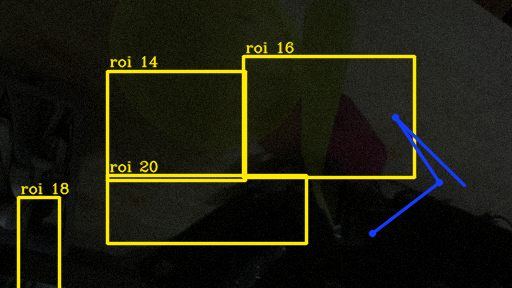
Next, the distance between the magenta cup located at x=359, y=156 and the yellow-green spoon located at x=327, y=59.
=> 15.3 cm
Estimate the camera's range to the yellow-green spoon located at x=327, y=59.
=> 13.3 cm
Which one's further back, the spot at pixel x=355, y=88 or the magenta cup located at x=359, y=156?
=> The spot at pixel x=355, y=88
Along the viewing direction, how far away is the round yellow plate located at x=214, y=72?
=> 30.3 cm
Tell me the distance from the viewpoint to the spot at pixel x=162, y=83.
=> 31.3 cm
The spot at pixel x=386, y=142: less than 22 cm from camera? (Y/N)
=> N
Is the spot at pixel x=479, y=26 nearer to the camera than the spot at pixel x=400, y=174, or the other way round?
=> The spot at pixel x=479, y=26
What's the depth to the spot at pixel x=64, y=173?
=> 36.9 cm
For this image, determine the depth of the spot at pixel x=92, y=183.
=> 41.9 cm
